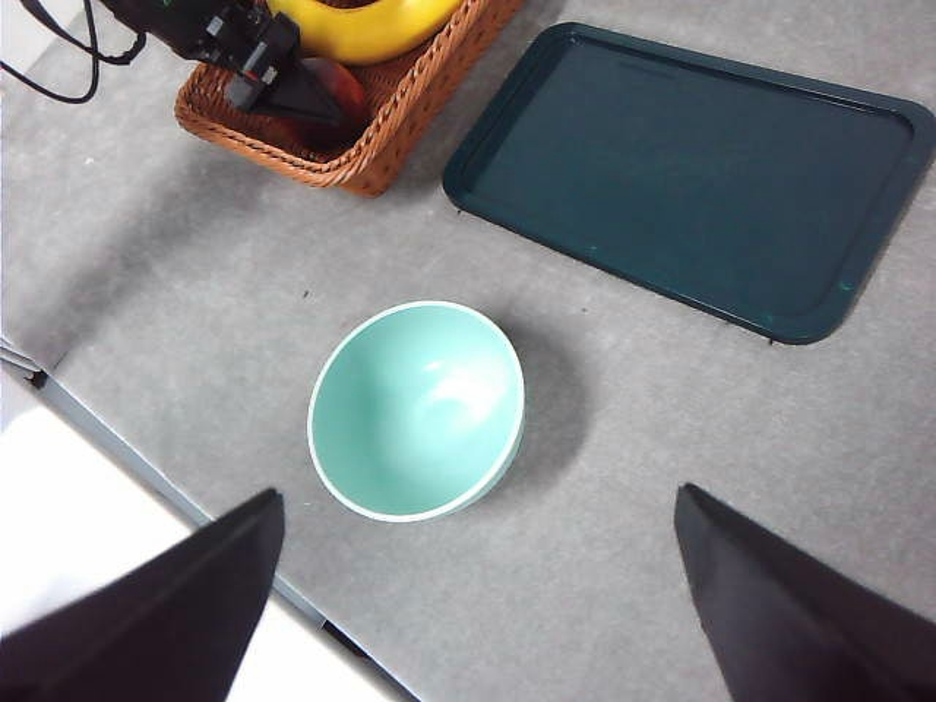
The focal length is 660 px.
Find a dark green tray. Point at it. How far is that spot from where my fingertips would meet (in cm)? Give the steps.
Where the fingertips would meet: pixel (484, 507), depth ≈ 12.3 cm
Dark green tray: pixel (702, 176), depth ≈ 40.1 cm
Ahead = object depth - fingertip depth = 40.1 - 12.3 = 27.8 cm
Right of the fingertips ≈ 13.4 cm
Down from the fingertips ≈ -13.5 cm
Straight-line distance = sqrt(ahead^2 + right^2 + down^2) = sqrt(27.8^2 + 13.4^2 + (-13.5)^2) = 33.7 cm
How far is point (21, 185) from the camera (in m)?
0.612
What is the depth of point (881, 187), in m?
0.364
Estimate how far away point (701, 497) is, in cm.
11.2
